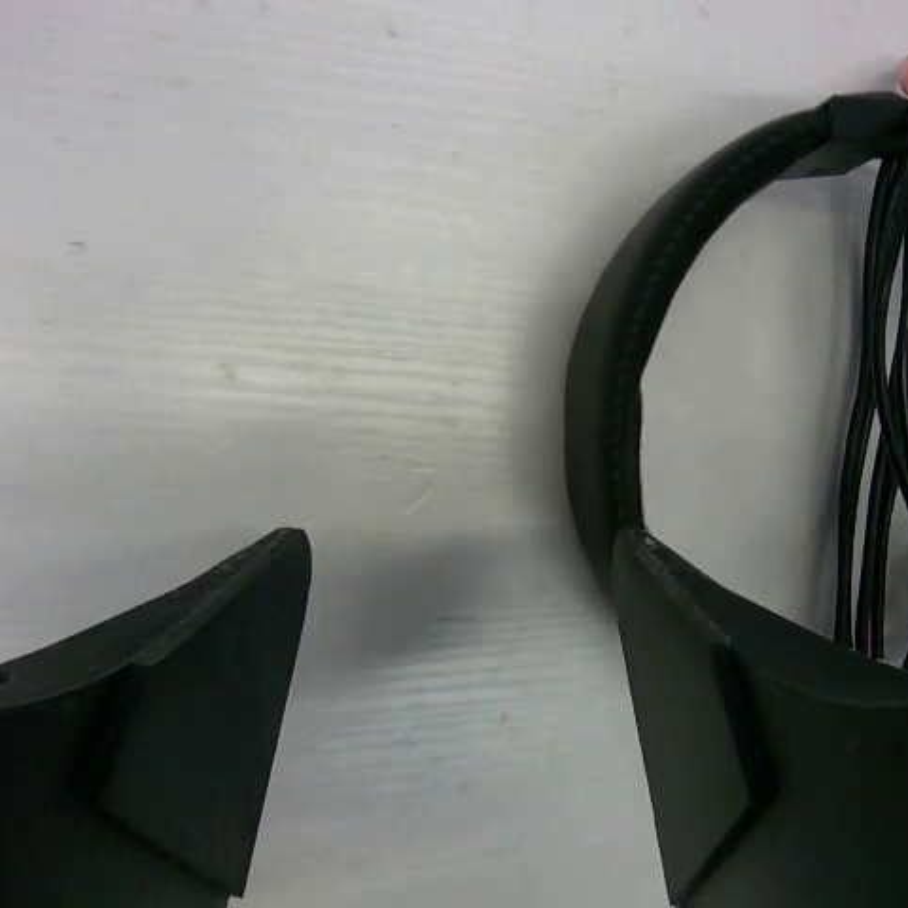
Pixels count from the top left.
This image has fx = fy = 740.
Q: How big is the sideways gap from the hand to the headband near <606, 379>, and which way? A rough figure will do.
A: Probably 3cm right.
Q: how far forward must the claw go to be level with the headband near <606, 379>
A rough figure will do.
A: Something like 4cm.
